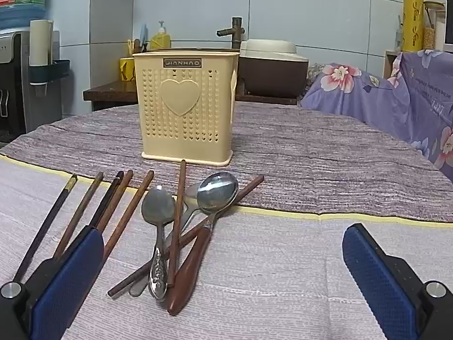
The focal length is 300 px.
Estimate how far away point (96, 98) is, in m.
1.051
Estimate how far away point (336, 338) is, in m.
0.151
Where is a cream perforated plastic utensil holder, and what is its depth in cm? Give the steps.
Position in the image: (185, 110)
Opposite edges: (139, 105), (233, 108)
Size in the image = sqrt((233 - 139)**2 + (108 - 105)**2) = 94 px
Actual size ~ 13.5 cm
Distance from the camera = focal length * actual size / size in the image = 300 * 13.5 / 94 = 43.1 cm
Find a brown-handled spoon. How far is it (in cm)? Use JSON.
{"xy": [216, 193], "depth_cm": 29.6}
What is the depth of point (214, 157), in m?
0.420
